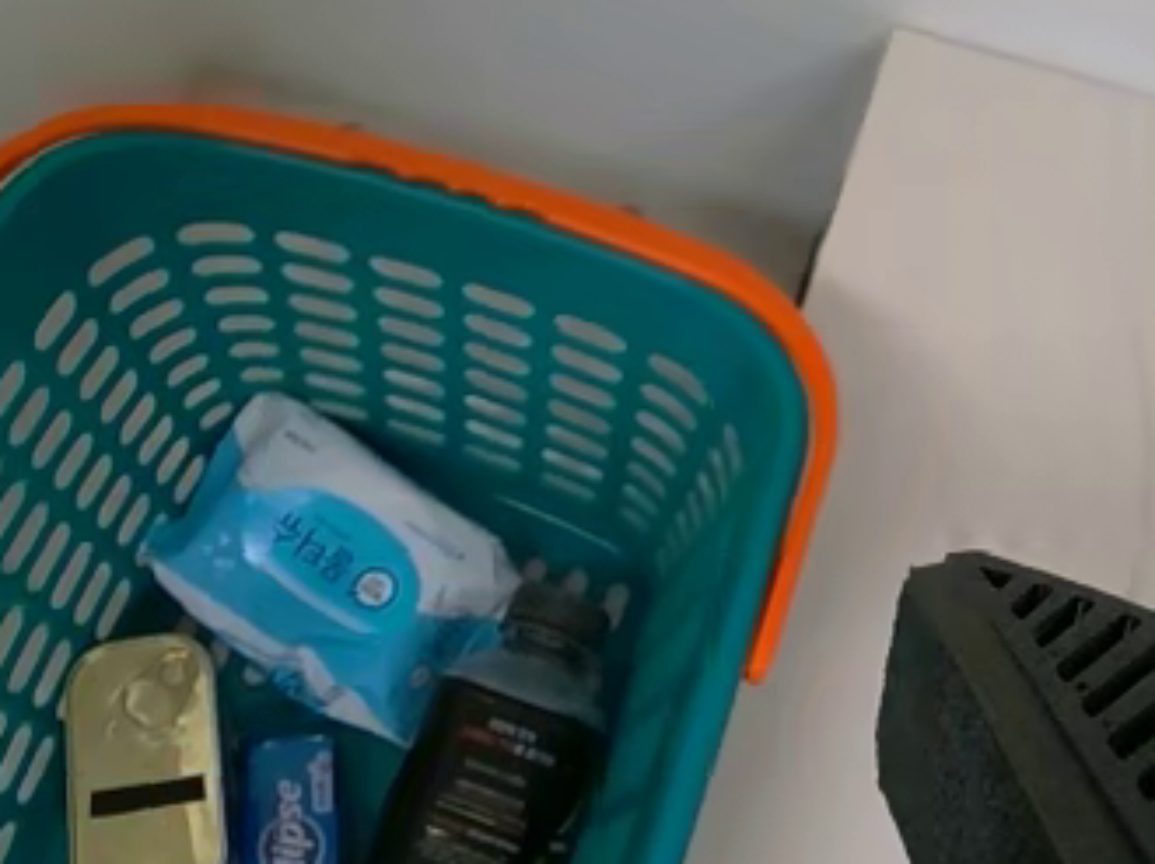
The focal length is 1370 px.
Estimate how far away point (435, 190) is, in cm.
43.6
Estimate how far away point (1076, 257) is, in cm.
46.7
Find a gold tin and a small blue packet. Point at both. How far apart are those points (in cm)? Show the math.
Gold tin: pixel (145, 736), depth ≈ 50.6 cm
Small blue packet: pixel (292, 848), depth ≈ 51.2 cm
Offset in the image plane ≈ 6.9 cm
Depth offset = 51.2 - 50.6 = 0.6 cm
Total distance = √(offset in the image plane² + depth offset²) = √(6.9² + 0.6²) = 6.9 cm
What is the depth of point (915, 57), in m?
0.50
